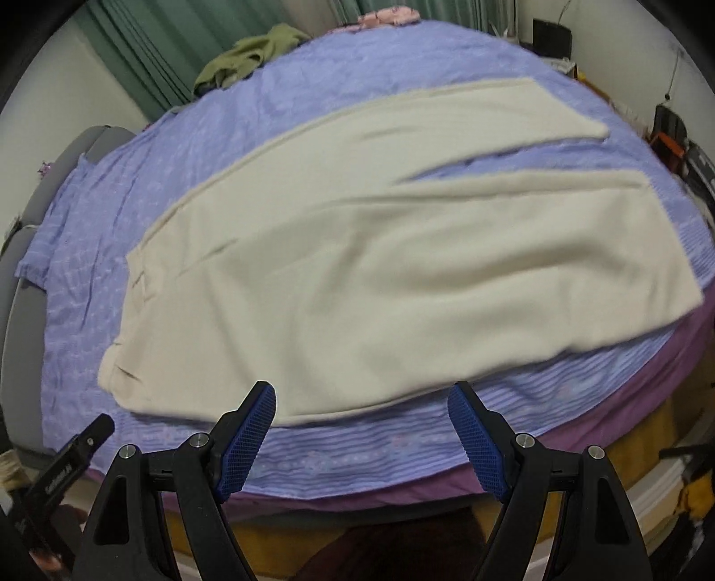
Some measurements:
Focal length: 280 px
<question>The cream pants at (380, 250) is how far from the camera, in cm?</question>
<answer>26.3</answer>
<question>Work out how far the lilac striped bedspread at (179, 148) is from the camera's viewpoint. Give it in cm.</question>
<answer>56.0</answer>
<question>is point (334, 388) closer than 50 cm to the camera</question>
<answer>yes</answer>
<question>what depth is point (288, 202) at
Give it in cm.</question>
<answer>31.7</answer>
